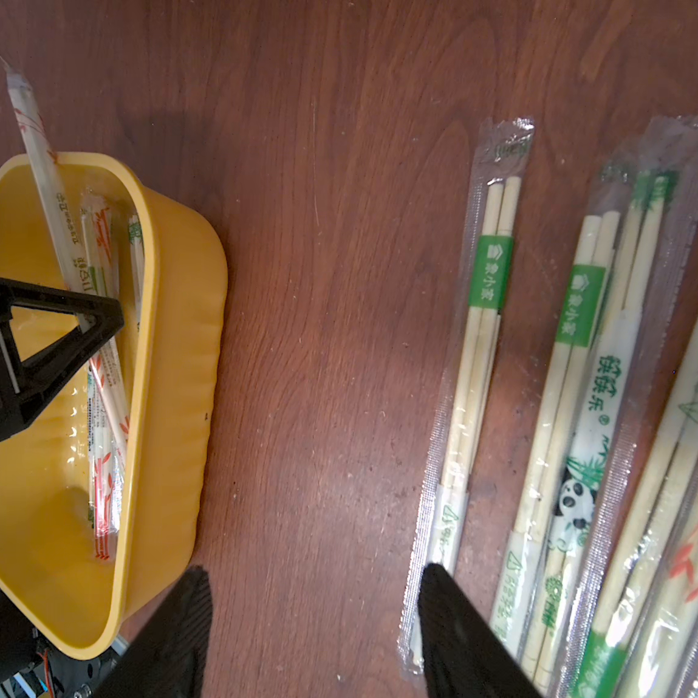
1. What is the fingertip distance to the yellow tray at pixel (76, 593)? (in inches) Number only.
9.3
